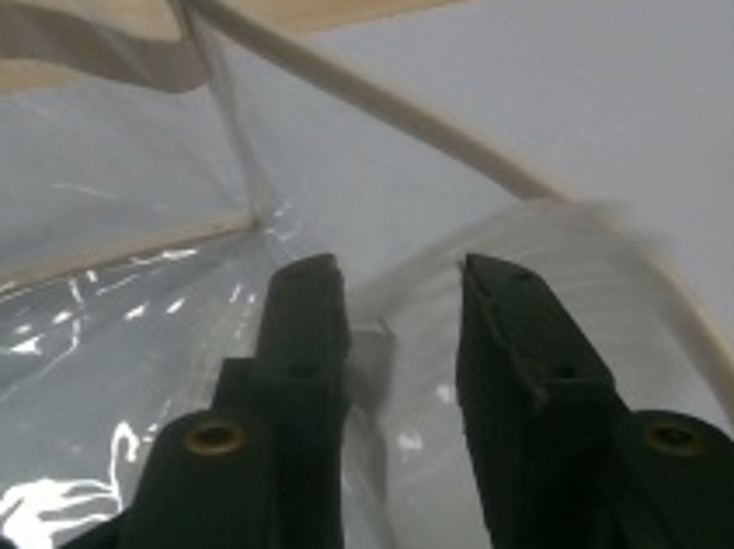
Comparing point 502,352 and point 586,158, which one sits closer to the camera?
point 502,352

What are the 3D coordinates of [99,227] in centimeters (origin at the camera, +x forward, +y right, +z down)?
(35.0, -12.7, -2.2)

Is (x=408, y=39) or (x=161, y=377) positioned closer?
(x=161, y=377)

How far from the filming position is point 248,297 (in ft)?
1.176

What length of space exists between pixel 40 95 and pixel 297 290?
1.053ft

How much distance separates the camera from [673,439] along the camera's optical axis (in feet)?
0.240

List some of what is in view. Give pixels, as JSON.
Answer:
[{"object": "white shuttlecock", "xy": [596, 251]}]

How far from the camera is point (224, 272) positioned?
36.0 cm

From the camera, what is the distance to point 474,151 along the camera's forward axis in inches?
6.58

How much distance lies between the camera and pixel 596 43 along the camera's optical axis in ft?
1.683

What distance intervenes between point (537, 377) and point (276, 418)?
0.027 meters

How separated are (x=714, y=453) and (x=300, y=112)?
36.7 centimetres

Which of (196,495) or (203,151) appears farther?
(203,151)

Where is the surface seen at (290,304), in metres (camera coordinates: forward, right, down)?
(0.096, -0.010, 0.004)

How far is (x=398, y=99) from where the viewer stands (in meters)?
0.168

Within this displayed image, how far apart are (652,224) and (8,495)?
37.4 centimetres

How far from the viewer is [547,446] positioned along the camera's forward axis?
0.255 ft

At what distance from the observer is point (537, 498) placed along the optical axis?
0.263ft
